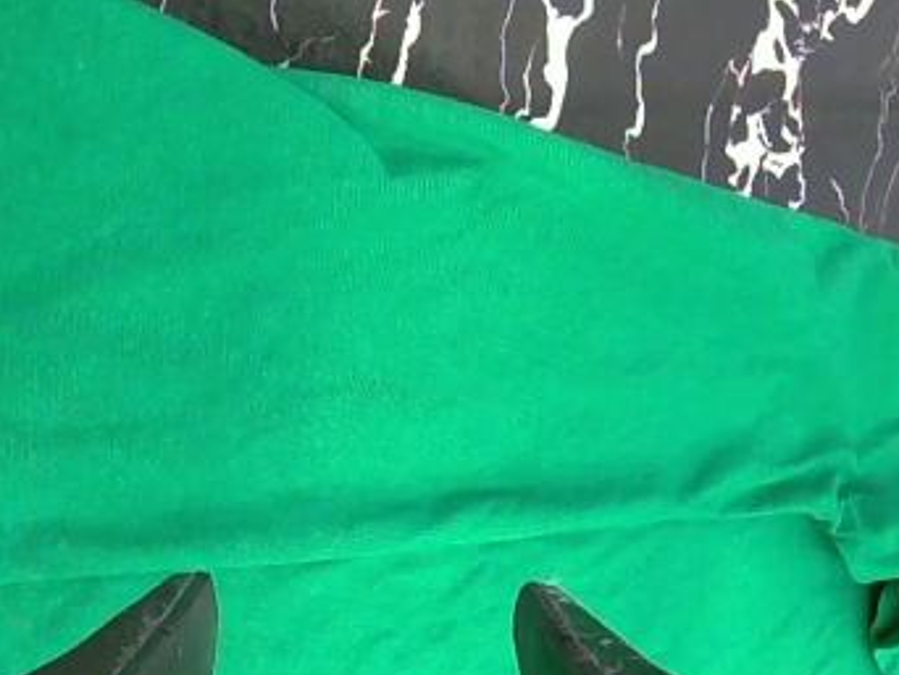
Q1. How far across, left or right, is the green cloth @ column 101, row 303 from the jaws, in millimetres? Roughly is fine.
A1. 59 millimetres left

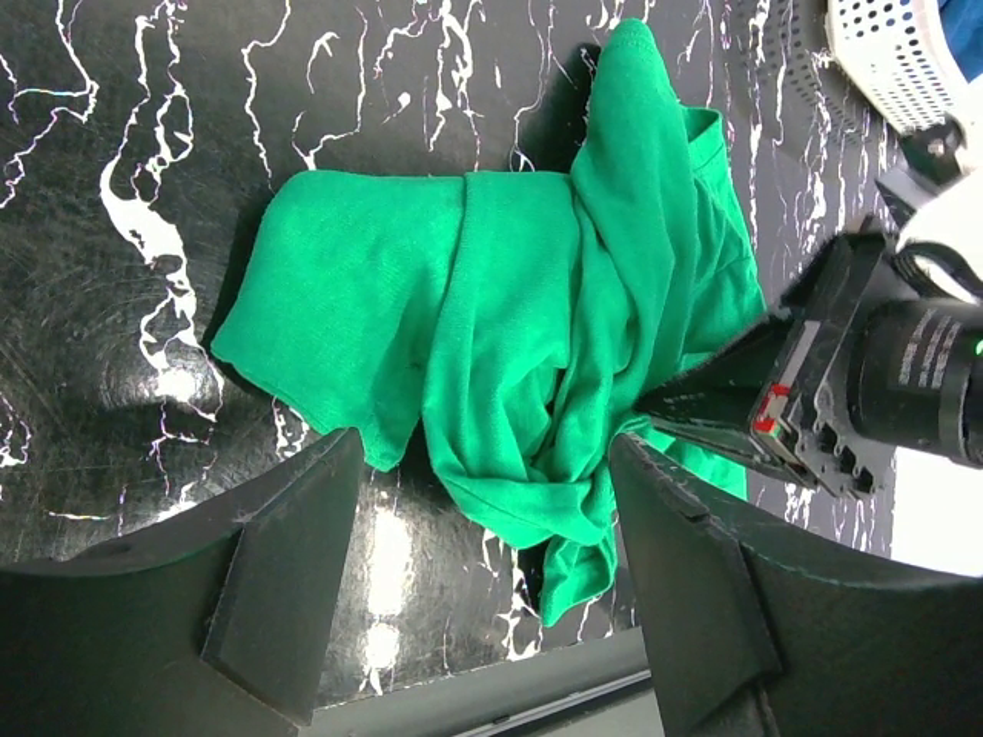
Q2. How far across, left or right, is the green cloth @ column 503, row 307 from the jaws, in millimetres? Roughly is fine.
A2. 5 millimetres right

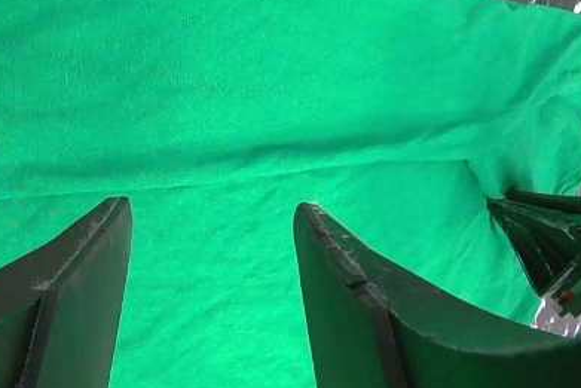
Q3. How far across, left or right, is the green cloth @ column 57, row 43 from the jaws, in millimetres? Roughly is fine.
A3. 61 millimetres left

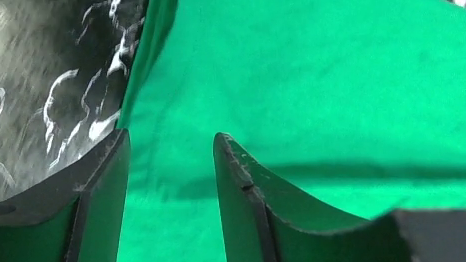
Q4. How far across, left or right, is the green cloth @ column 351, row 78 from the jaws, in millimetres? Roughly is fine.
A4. 101 millimetres right

